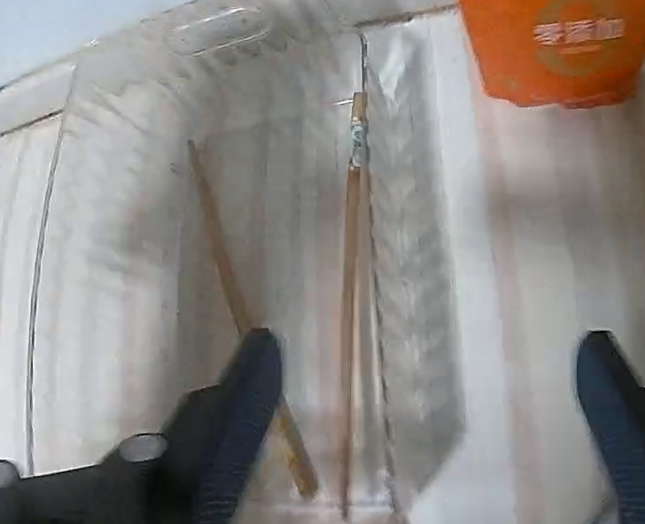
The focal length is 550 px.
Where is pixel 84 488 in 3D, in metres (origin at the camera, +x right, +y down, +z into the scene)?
(-0.040, 0.037, 0.079)

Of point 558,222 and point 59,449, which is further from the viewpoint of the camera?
point 59,449

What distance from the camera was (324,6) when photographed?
324 mm

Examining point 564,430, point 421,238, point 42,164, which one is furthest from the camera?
point 42,164

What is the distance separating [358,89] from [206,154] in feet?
0.359

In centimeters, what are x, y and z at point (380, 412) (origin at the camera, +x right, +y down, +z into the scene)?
(2.8, 7.8, 27.3)

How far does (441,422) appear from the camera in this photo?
262 millimetres

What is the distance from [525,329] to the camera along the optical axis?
25.9 centimetres

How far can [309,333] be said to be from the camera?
0.964ft

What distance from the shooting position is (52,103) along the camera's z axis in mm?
411

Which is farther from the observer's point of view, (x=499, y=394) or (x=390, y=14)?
(x=390, y=14)

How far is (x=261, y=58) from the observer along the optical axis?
1.203 ft

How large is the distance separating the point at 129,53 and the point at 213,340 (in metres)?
0.215

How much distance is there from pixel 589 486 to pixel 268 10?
332mm

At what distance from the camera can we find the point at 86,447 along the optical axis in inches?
12.43

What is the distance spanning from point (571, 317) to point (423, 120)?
5.65 inches

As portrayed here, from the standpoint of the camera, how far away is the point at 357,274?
11.70 inches

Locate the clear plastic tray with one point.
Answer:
(220, 28)
